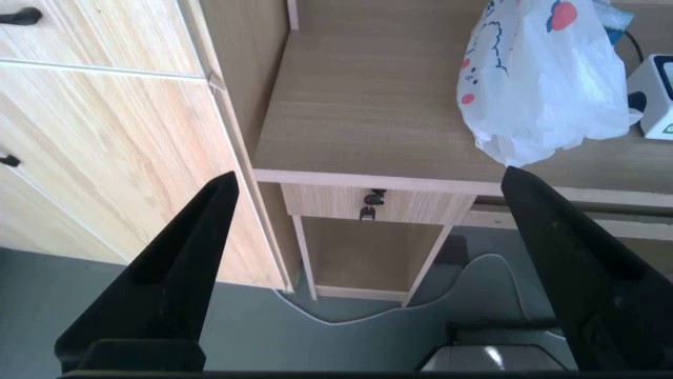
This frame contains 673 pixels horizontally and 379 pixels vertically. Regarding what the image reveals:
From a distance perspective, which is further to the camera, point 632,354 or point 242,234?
point 242,234

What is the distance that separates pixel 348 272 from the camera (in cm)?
100.3

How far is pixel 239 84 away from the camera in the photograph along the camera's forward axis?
0.471 m

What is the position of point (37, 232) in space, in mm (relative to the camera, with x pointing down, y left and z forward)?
(91, 771, 909)

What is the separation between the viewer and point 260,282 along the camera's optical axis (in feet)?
3.246

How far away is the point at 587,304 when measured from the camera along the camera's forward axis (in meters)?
0.085

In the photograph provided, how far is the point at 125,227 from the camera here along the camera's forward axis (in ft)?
2.598

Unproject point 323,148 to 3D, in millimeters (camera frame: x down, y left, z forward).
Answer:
(-66, 15, 485)

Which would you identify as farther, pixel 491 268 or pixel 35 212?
pixel 491 268

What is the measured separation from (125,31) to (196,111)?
0.371 ft

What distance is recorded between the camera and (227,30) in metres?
0.414

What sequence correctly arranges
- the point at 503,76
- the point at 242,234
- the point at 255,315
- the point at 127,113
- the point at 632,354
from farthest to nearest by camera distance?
the point at 255,315 > the point at 242,234 > the point at 127,113 > the point at 503,76 > the point at 632,354

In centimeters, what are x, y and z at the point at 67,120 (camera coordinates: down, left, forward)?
(-10.9, 37.7, 49.3)

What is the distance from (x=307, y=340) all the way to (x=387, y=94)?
762 mm

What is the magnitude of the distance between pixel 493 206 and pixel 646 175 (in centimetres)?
19.3

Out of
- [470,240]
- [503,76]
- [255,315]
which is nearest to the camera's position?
[503,76]

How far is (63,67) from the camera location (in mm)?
413

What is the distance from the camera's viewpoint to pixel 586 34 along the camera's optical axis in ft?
1.083

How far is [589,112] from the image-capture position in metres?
0.355

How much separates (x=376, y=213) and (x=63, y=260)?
119.6 cm

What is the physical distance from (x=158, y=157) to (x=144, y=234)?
0.349 metres

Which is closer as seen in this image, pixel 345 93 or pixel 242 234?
pixel 345 93

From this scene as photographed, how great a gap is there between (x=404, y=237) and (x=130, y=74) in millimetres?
823
